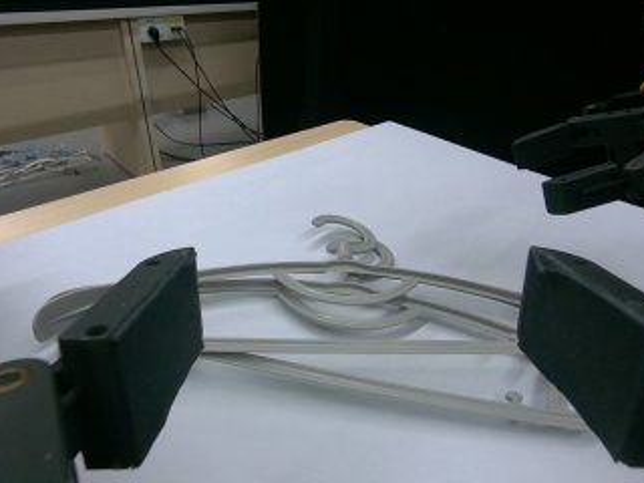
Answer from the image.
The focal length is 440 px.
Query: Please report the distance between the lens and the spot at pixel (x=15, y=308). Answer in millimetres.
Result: Approximately 337 millimetres.
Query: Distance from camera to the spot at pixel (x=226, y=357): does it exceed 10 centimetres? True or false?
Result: true
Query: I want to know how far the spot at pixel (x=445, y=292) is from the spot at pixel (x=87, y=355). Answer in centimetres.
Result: About 34.2 centimetres.
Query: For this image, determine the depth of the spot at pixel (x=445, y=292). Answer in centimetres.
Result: It's 37.5 centimetres away.
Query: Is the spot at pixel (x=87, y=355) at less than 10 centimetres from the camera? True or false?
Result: true
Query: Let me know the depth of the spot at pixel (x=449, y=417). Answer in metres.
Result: Close to 0.274 metres.
